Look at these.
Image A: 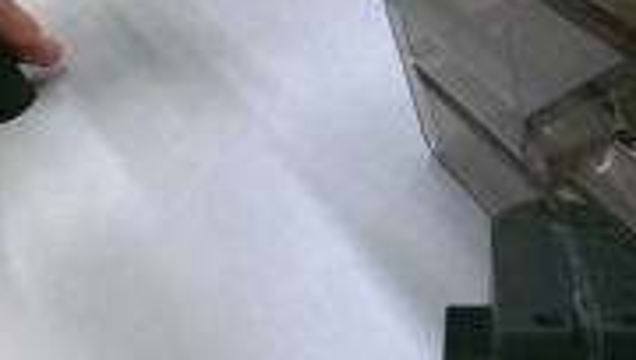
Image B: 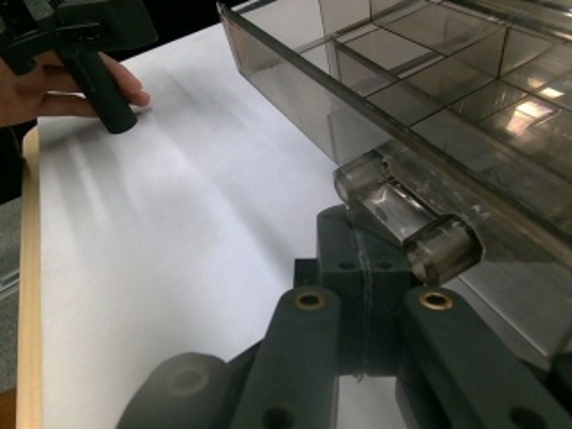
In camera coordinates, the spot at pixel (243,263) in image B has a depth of 7.7 inches.
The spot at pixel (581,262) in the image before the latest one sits 3.2 inches from the camera.
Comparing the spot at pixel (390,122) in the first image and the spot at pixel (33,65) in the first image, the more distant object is the spot at pixel (33,65) in the first image.
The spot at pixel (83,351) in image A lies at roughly 8.8 inches from the camera.
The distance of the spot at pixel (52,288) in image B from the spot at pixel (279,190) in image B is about 5.2 inches.
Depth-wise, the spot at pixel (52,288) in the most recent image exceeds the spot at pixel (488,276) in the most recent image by 5.5 inches.
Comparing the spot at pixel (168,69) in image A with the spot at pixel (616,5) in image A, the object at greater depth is the spot at pixel (168,69) in image A.
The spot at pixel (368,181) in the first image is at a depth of 9.2 inches.
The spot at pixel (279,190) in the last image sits 8.8 inches from the camera.
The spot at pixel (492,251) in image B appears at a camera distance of 2.7 inches.
